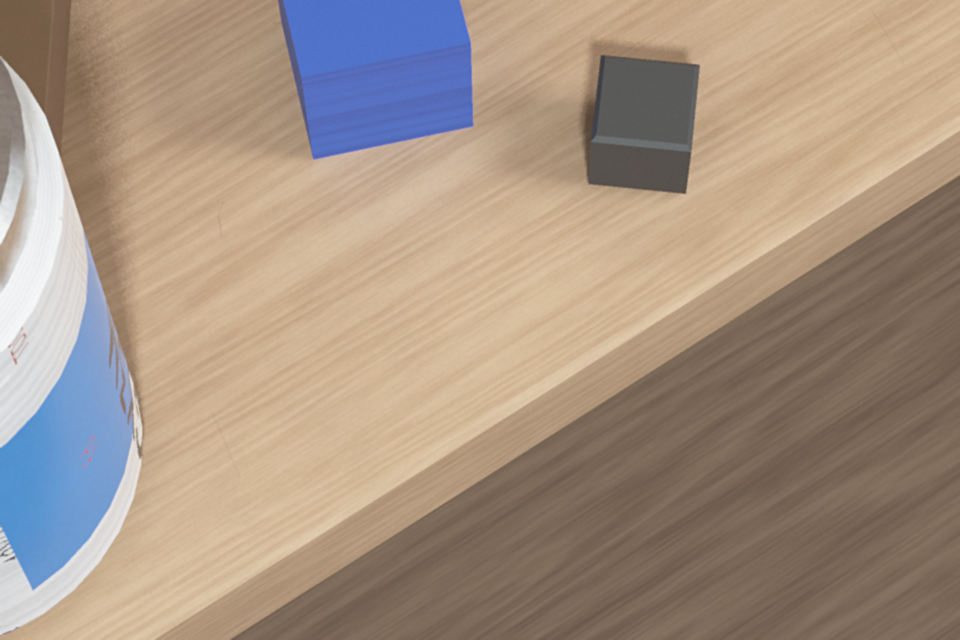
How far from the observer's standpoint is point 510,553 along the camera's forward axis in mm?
1498

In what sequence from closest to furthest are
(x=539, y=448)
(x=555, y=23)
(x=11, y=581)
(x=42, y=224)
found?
1. (x=42, y=224)
2. (x=11, y=581)
3. (x=555, y=23)
4. (x=539, y=448)

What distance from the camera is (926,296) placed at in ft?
5.125

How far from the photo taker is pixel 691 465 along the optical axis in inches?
59.82

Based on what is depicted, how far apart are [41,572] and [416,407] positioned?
8.7cm

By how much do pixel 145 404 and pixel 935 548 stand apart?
1.001 meters

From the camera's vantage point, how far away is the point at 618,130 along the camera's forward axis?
0.559m

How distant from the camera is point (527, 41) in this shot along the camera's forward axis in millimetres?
592

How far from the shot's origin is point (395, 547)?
1501 mm

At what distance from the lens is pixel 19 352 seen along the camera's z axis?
44.5 centimetres

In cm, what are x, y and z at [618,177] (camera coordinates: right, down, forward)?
(3.0, -3.0, 57.2)

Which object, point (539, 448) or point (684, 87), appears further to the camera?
point (539, 448)

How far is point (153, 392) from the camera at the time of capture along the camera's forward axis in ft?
1.830

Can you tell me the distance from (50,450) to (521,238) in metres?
0.132

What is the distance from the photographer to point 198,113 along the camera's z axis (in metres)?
0.586

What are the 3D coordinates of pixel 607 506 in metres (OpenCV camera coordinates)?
(0.072, 0.105, 1.509)

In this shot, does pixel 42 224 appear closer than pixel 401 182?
Yes

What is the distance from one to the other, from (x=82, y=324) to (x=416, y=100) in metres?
0.119

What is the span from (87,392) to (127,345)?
76 millimetres

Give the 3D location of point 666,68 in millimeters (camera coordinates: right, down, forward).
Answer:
(39, -53, 565)

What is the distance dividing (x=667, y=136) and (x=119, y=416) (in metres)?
0.130

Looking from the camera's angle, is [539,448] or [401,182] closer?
[401,182]

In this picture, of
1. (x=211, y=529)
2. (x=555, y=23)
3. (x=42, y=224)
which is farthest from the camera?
(x=555, y=23)
